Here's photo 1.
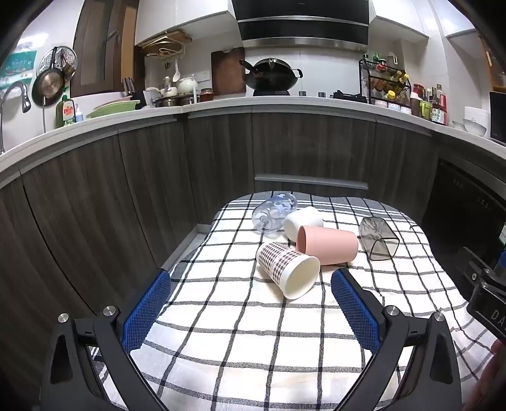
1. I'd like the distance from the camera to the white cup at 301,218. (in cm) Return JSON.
{"answer_cm": 37.4}
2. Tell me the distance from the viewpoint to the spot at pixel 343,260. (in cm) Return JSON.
{"answer_cm": 30.9}
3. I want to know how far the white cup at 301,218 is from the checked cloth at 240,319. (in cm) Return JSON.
{"answer_cm": 22.2}
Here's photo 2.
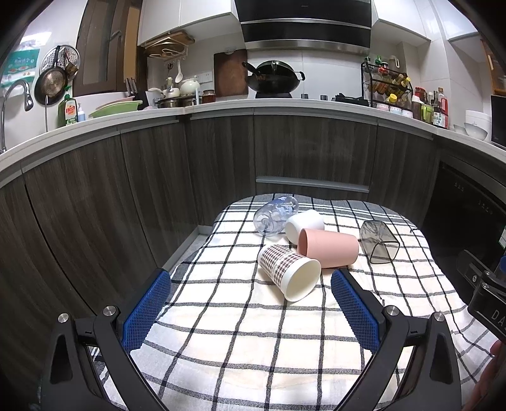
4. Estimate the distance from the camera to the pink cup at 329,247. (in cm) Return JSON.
{"answer_cm": 29.8}
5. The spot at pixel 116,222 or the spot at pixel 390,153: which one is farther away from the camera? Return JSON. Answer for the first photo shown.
{"answer": "spot at pixel 390,153"}
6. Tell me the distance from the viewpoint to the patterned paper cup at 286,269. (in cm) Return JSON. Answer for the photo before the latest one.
{"answer_cm": 25.5}
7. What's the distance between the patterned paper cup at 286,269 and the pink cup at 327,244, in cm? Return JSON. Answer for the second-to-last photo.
{"answer_cm": 9.0}
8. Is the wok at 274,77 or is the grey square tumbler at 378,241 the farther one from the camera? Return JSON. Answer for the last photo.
{"answer": "wok"}
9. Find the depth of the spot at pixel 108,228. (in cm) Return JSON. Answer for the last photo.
{"answer_cm": 54.7}
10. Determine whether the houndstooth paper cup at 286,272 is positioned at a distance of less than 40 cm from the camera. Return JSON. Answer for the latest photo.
{"answer": true}
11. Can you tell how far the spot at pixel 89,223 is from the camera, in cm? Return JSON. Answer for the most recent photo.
{"answer_cm": 46.4}
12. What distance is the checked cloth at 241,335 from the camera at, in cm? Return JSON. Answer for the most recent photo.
{"answer_cm": 22.6}
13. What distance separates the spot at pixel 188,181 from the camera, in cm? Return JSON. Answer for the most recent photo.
{"answer_cm": 105.6}
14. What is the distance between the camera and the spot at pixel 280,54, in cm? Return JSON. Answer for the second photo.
{"answer_cm": 104.5}
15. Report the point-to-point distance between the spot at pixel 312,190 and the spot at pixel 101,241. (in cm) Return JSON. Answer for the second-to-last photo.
{"answer_cm": 93.5}
